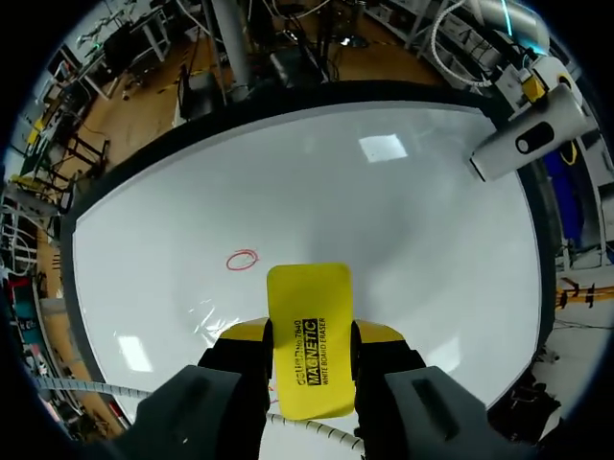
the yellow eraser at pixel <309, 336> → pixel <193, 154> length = 24 centimetres
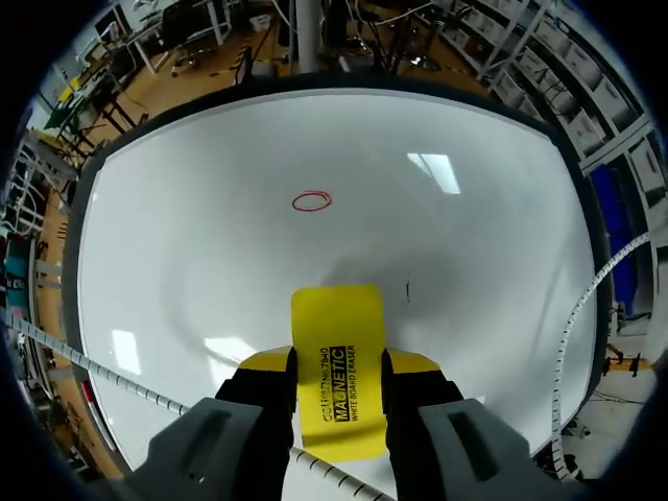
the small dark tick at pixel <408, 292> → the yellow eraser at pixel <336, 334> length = 9 centimetres
